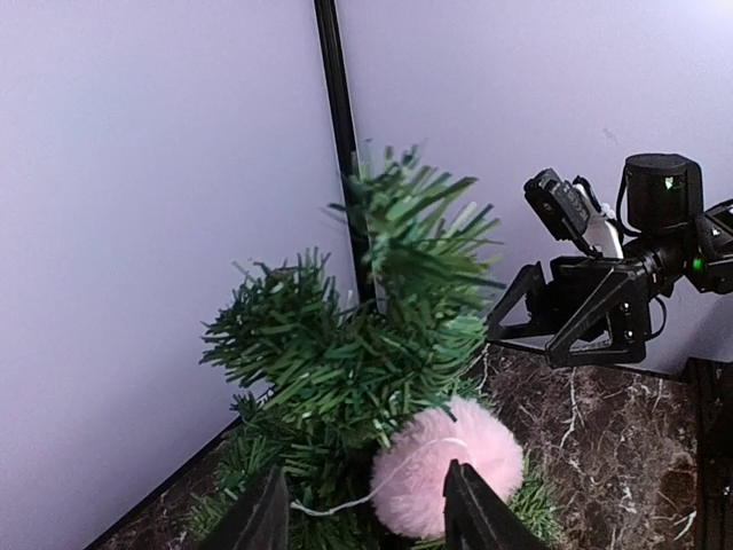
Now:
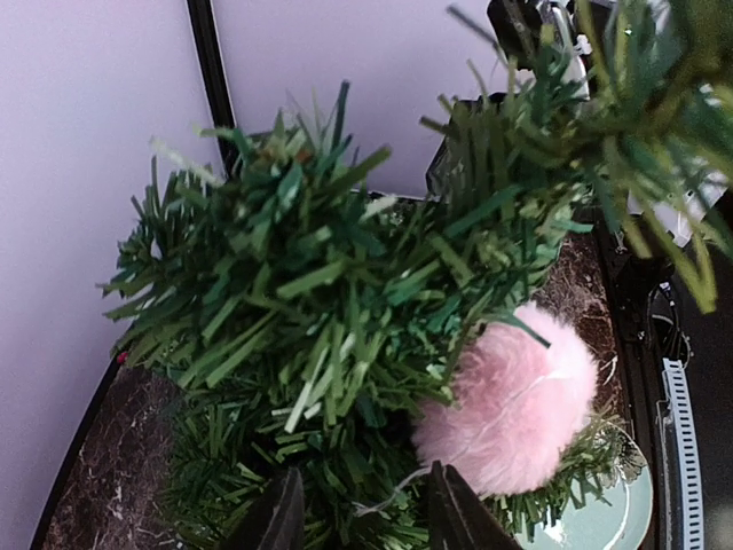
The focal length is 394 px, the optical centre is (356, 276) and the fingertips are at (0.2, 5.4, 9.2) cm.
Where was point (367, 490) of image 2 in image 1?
[327, 503]
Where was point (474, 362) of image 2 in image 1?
[408, 426]
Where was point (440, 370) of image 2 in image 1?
[386, 427]
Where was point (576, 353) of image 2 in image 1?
[492, 435]
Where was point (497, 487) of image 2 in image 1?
[403, 519]
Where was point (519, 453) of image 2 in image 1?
[420, 495]
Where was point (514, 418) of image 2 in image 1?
[417, 466]
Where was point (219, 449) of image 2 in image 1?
[255, 469]
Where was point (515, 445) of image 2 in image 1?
[417, 487]
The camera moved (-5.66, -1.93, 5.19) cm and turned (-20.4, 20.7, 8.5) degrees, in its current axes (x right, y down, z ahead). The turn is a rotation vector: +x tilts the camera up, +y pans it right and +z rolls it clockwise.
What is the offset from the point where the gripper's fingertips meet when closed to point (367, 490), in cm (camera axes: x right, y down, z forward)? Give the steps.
In image 1: (327, 503)
Lens distortion: large, but it has little effect on this depth
Corrected for the turn = (327, 503) rotated by (20.4, -20.7, -8.5) degrees = (210, 364)
Parallax in x = 210 - 367 = -157 px
Pixels from centre = 210 - 356 = -146 px
Depth = (focal length · move right - pixels from centre · move ahead) / parallax = (394 · (-5.66) - (-146) · 5.19) / (-157) = (-2230.04 - (-757.74)) / (-157) = -1472.3 / (-157) = 9.4 cm
Right of the camera ≈ 0.3 cm
Down from the camera ≈ 5.6 cm
From the fingertips = (right, down, depth) - fingertips = (0.3, 5.6, 9.4) - (0.2, 5.4, 9.2) = (0.1, 0.2, 0.2) cm
Would closing now pinch that exact spot? yes
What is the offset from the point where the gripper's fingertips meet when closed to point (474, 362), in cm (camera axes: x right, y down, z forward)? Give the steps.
In image 1: (408, 426)
Lens distortion: small
Corrected for the turn = (408, 426) rotated by (20.4, -20.7, -8.5) degrees = (274, 281)
Parallax in x = 274 - 474 = -200 px
Pixels from centre = 274 - 356 = -82 px
Depth = (focal length · move right - pixels from centre · move ahead) / parallax = (394 · (-5.66) - (-82) · 5.19) / (-200) = (-2230.04 - (-425.58)) / (-200) = -1804.46 / (-200) = 9.0 cm
Right of the camera ≈ 2.8 cm
Down from the camera ≈ 2.1 cm
From the fingertips = (right, down, depth) - fingertips = (2.8, 2.1, 9.0) - (0.2, 5.4, 9.2) = (2.6, -3.3, -0.2) cm
Would closing now pinch that exact spot? no
